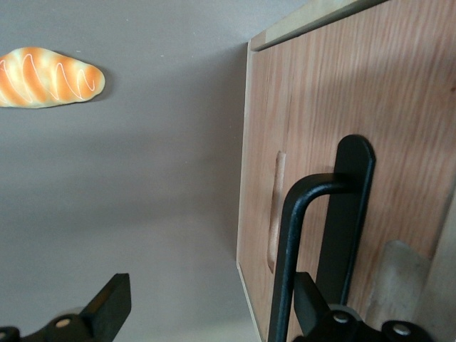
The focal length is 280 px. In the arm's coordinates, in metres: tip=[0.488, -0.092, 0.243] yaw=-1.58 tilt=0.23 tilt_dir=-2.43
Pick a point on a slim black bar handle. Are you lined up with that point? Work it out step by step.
Slim black bar handle: at (350, 179)
Spot straight below the gripper: (193, 155)
Offset right in the picture ≈ 0.073 m
Offset up in the picture ≈ 0.054 m (measured in the arm's xy plane; from this camera angle, the point appears below the landing spot)
Picture right, in the arm's axes = (cos(yaw), sin(yaw)) = (cos(-1.58), sin(-1.58)) = (-0.009, -1.000)
Picture up, in the arm's axes = (-sin(yaw), cos(yaw)) = (1.000, -0.009)
Move = offset right × picture right + offset up × picture up = 0.073 × (-0.009, -1.000) + 0.054 × (1.000, -0.009) = (0.053, -0.073) m
Goal = tip + move = (0.488, -0.092) + (0.053, -0.073) = (0.541, -0.165) m
Distance to move = √(0.053² + (-0.073)²) = 0.090 m
Lined up (within 0.02 m)? 0.090 ≥ 0.02, so no
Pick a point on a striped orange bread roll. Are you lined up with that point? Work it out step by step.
Striped orange bread roll: at (40, 78)
Spot straight below the gripper: (193, 155)
Offset right in the picture ≈ -0.161 m
Offset up in the picture ≈ 0.107 m
Picture right, in the arm's axes = (cos(yaw), sin(yaw)) = (cos(-1.58), sin(-1.58)) = (-0.009, -1.000)
Picture up, in the arm's axes = (-sin(yaw), cos(yaw)) = (1.000, -0.009)
Move = offset right × picture right + offset up × picture up = -0.161 × (-0.009, -1.000) + 0.107 × (1.000, -0.009) = (0.108, 0.160) m
Goal = tip + move = (0.488, -0.092) + (0.108, 0.160) = (0.596, 0.068) m
Distance to move = √(0.108² + 0.160²) = 0.193 m
Lined up (within 0.02 m)? 0.193 ≥ 0.02, so no
